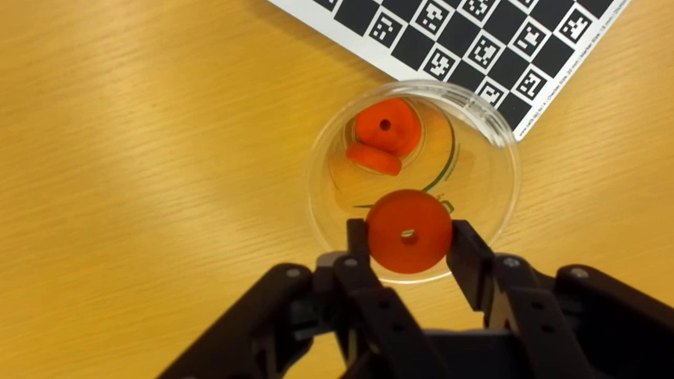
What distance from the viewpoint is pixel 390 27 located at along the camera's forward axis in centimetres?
23.0

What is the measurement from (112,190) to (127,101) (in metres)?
0.070

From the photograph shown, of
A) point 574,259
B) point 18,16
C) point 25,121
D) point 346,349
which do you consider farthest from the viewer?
point 574,259

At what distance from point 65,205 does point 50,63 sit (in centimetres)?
10.4

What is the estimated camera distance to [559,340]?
0.275 feet

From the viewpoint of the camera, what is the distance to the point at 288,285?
11.2 cm

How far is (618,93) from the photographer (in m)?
0.260

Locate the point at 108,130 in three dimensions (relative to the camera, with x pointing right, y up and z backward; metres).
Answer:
(-0.160, 0.043, -0.268)

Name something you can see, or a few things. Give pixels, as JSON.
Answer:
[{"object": "flat ring", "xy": [403, 131]}, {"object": "orange ring", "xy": [409, 216]}, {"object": "clear cup", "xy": [483, 171]}]

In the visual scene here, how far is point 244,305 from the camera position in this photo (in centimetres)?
10.4

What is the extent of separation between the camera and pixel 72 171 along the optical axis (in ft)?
0.920

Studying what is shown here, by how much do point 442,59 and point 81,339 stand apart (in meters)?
0.380

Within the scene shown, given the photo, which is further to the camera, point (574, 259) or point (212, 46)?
point (574, 259)

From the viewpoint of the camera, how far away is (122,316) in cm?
33.5

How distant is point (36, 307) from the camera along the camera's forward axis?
330 mm

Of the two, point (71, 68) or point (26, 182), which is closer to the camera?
point (71, 68)

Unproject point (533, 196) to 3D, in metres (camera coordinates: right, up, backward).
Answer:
(0.146, -0.003, -0.290)

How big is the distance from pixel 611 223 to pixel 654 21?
145 mm
